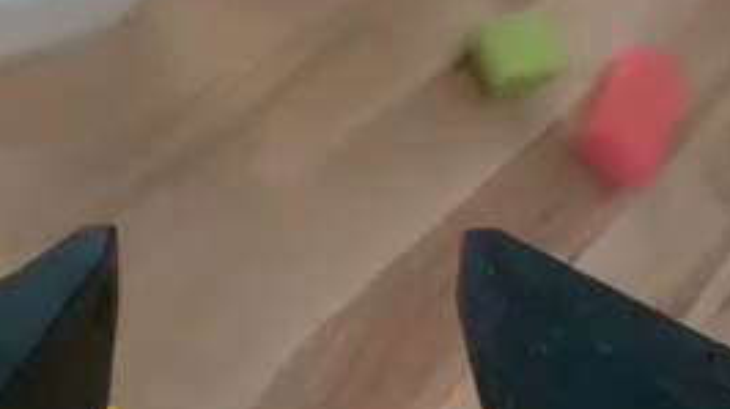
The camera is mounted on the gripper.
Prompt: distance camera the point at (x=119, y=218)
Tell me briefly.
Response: The camera depth at the point at (x=119, y=218) is 26.8 cm.

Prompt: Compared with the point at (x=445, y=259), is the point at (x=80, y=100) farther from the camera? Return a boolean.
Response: false

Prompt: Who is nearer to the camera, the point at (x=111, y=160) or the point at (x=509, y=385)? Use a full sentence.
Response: Measured from the camera, the closer of the point at (x=111, y=160) and the point at (x=509, y=385) is the point at (x=509, y=385).

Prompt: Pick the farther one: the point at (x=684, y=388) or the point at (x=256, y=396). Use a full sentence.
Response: As for the point at (x=684, y=388) and the point at (x=256, y=396), the farther away is the point at (x=256, y=396).

